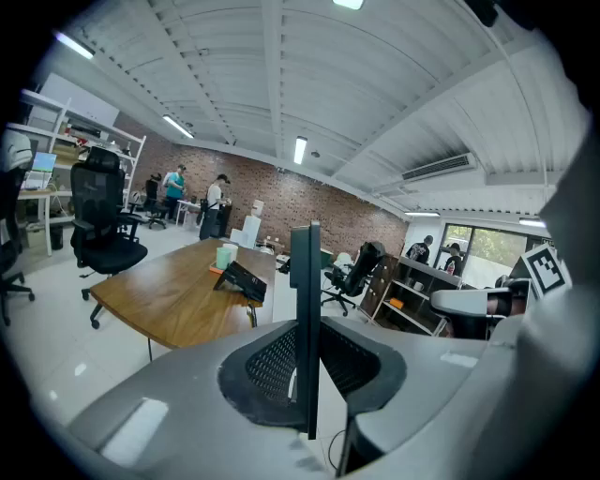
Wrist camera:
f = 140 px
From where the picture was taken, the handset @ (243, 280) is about 0.49 m away.
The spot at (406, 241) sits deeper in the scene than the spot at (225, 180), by 1.83 m.
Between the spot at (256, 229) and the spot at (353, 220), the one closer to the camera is the spot at (256, 229).
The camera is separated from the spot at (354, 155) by 2.36 m.
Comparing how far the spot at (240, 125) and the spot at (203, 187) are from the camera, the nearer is the spot at (240, 125).
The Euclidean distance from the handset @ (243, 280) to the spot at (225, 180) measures 2.67 m.
